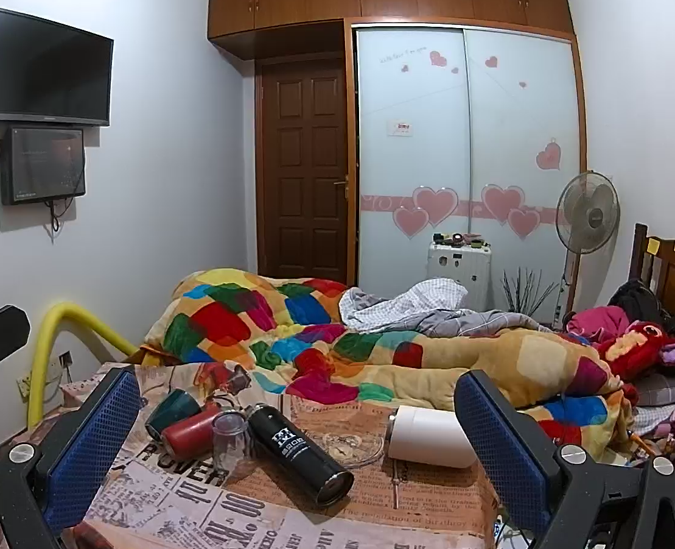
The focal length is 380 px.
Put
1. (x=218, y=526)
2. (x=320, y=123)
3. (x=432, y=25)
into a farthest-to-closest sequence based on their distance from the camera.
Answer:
(x=320, y=123) > (x=432, y=25) > (x=218, y=526)

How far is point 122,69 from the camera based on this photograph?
149.1 centimetres

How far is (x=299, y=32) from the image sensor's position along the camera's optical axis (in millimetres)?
2294

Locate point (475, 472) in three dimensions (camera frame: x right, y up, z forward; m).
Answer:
(0.219, -0.299, 0.492)

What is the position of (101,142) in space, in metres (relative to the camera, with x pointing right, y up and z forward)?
(-1.104, 0.635, 1.456)

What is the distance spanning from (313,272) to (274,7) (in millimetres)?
2159

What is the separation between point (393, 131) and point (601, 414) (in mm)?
2006

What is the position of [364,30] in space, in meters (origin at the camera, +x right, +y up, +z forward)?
(0.225, 1.595, 2.101)

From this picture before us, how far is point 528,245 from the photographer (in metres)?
2.210

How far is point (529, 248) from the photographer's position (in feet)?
7.249

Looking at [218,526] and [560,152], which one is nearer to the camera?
[218,526]

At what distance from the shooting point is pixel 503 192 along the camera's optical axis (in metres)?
2.181

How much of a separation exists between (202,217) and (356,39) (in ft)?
5.325

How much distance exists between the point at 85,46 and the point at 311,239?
230.9 centimetres

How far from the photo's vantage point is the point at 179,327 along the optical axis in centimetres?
102.5

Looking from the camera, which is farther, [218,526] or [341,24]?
[341,24]

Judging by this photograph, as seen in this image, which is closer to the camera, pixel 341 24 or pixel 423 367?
pixel 423 367

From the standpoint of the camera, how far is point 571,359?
771mm

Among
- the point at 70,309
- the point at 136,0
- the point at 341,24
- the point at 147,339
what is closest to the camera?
the point at 147,339

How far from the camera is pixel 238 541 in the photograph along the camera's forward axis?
1.239 feet

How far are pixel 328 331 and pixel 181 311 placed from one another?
1.493ft

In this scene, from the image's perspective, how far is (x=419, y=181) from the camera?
2.293 m

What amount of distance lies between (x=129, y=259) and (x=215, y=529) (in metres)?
1.700
